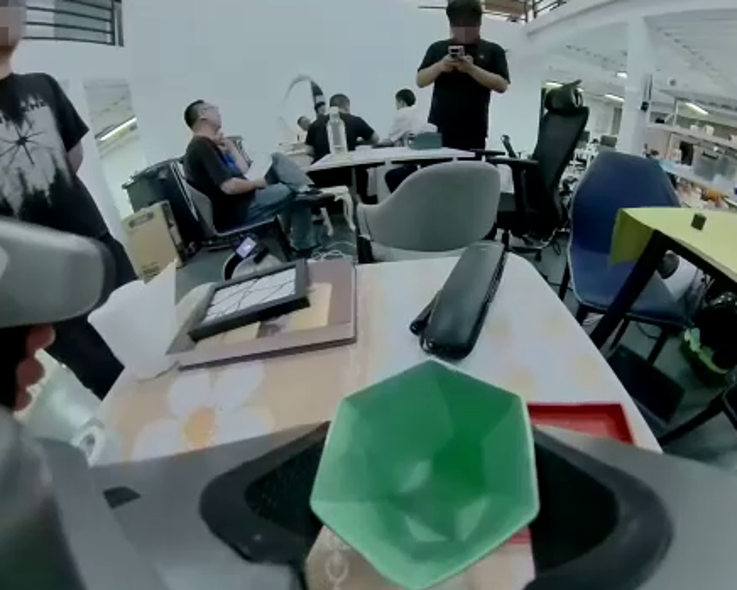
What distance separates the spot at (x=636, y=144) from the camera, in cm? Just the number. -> 151.2
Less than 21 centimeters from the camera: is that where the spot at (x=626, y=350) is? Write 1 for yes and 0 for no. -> 0
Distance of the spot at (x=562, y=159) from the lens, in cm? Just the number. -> 86.3
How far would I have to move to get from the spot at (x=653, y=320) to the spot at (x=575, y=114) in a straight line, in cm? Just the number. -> 100.8
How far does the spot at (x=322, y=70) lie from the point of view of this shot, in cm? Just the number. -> 215.3
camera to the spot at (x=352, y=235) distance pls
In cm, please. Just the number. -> 222.3
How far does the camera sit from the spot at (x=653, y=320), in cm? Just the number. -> 44.0
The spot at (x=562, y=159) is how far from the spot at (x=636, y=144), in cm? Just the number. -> 221.1
